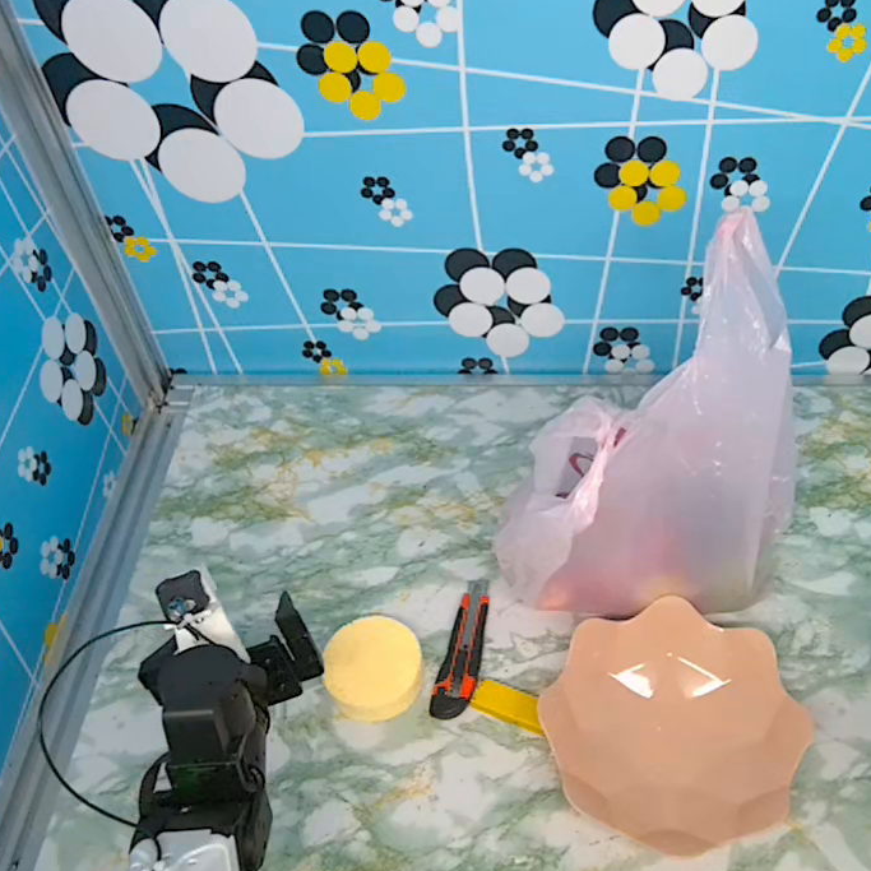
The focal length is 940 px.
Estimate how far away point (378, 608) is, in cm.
101.9
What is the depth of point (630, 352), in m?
1.25
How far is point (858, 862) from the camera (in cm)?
85.0
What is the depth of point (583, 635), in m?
0.93
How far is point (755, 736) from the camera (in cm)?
90.1
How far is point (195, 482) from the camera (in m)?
1.13
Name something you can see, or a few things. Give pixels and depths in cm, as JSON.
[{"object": "pink plastic bag", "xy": [672, 494], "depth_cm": 90.1}, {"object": "yellow flat piece", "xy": [500, 702], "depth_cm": 93.8}, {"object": "pink scalloped fruit plate", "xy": [670, 727], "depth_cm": 92.7}]
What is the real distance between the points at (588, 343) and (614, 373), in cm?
5.9
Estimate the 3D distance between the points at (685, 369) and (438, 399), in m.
0.44
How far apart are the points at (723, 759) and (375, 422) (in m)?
0.59
